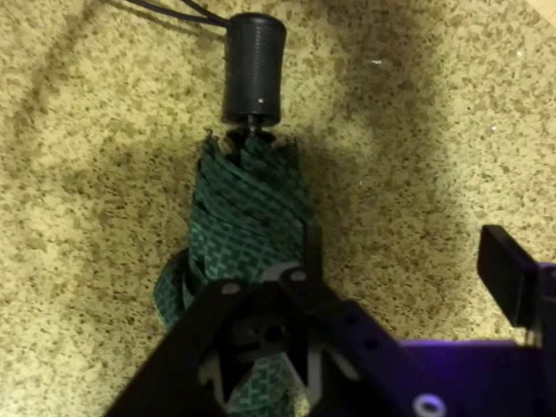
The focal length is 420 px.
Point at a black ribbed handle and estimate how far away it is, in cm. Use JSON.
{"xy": [256, 30], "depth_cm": 22.1}
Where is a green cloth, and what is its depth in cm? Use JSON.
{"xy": [251, 213], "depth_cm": 21.7}
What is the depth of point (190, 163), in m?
0.270
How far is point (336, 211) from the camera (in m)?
0.276
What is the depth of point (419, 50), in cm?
27.8
